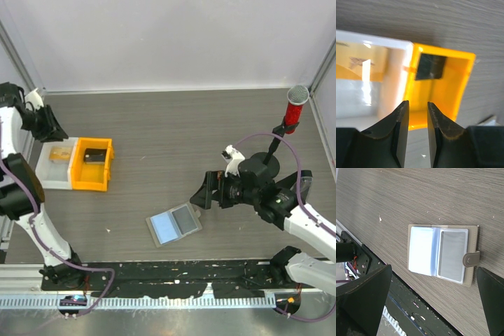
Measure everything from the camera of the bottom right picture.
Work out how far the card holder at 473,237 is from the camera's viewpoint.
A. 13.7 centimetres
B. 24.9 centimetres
B. 24.9 centimetres
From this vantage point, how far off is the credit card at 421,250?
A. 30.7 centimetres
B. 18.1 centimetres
A. 30.7 centimetres
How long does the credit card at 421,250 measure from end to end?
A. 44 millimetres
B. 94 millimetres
B. 94 millimetres
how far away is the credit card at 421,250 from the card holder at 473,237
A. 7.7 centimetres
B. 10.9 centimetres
B. 10.9 centimetres
